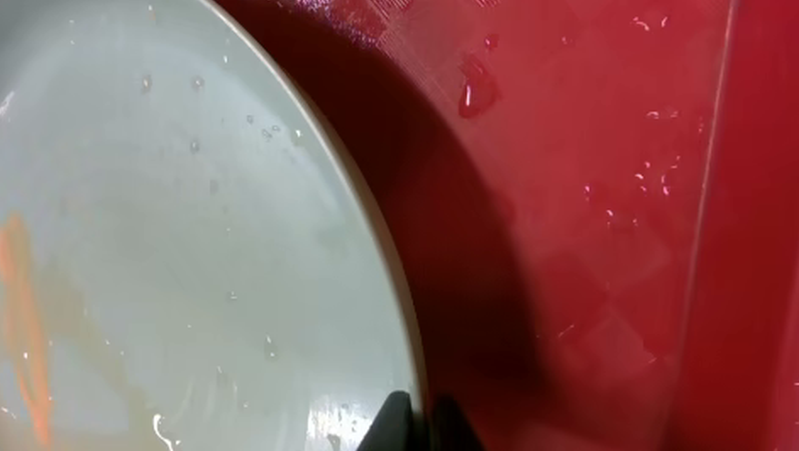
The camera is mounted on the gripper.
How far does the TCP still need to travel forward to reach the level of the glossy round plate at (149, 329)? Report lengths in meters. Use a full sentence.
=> In the pointing direction, the distance still to close between the jaws and the glossy round plate at (149, 329) is 0.035 meters.
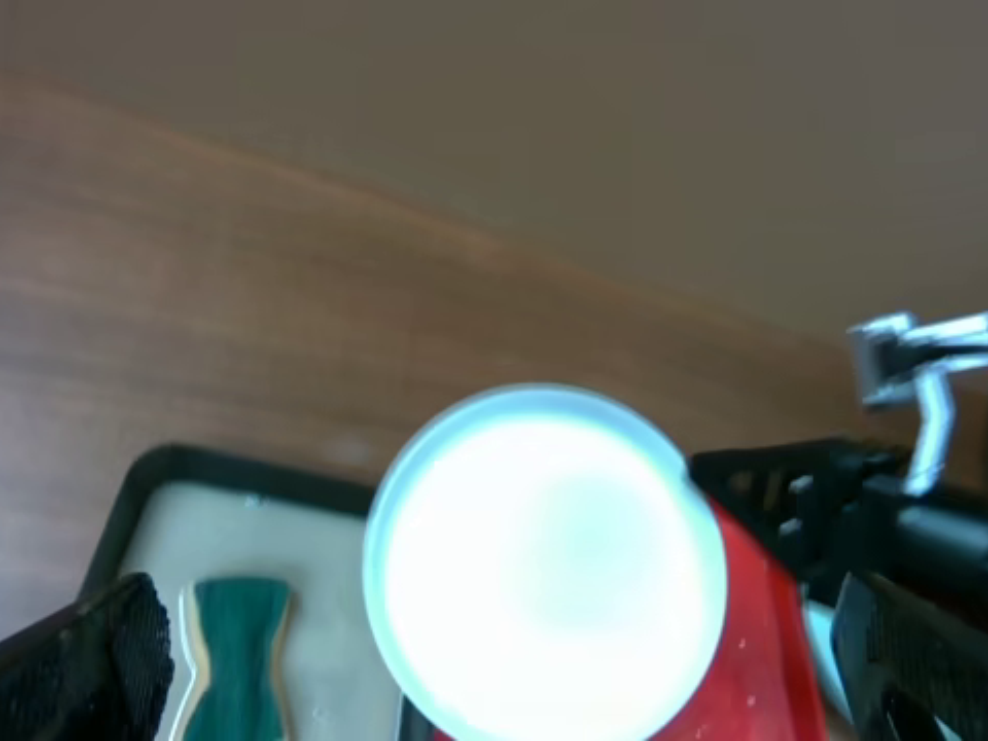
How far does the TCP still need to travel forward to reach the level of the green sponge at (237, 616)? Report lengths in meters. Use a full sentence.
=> In the pointing direction, the distance still to close between the jaws and the green sponge at (237, 616) is 0.187 meters.
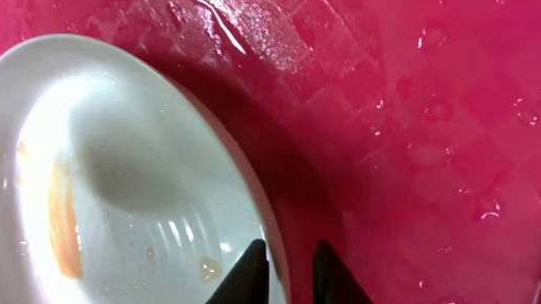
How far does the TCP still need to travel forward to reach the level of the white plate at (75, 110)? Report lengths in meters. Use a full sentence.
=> In the pointing direction, the distance still to close between the jaws and the white plate at (75, 110) is 0.061 meters.
